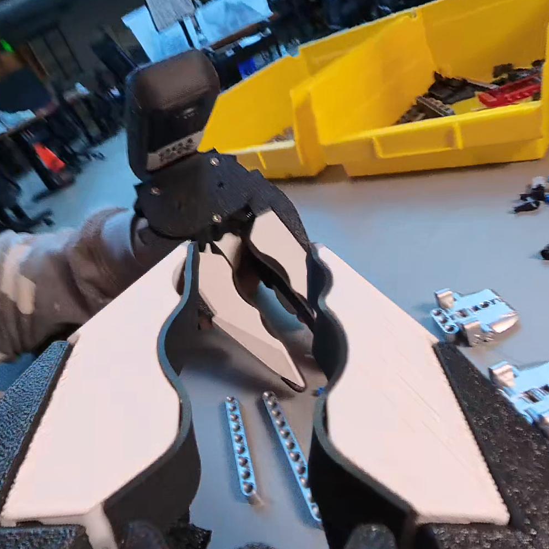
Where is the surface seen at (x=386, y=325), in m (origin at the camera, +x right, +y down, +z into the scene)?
(0.025, 0.012, 0.101)

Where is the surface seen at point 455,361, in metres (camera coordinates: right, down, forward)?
(0.037, 0.018, 0.091)

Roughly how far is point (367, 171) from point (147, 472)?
449mm

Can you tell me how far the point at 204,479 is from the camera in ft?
0.768

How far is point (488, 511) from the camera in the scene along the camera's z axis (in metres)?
0.063

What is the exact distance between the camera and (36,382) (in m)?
0.082

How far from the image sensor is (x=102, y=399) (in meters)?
0.078

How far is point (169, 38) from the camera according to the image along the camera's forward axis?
2.841m

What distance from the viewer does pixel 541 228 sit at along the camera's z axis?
0.308 m

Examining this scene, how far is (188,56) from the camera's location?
215 millimetres

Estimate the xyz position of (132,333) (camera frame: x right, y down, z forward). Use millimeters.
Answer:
(-31, 13, 95)

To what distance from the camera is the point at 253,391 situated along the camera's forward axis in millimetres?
276

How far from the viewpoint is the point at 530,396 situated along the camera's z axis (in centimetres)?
20.1
